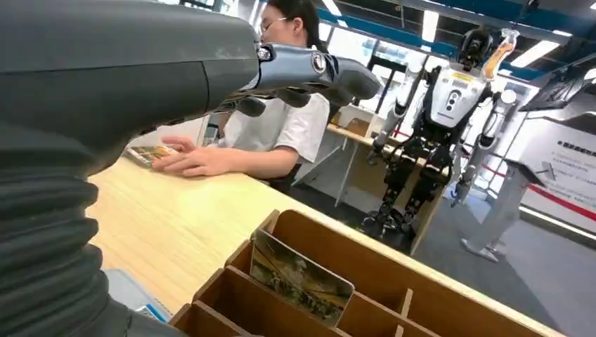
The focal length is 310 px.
Find the depth of point (365, 286).
A: 12.8 cm B: 19.2 cm C: 8.5 cm
Answer: B
Find the depth of point (388, 320).
A: 24.2 cm B: 16.1 cm
Answer: B
Find the depth of point (306, 229).
A: 20.3 cm B: 37.9 cm
Answer: A
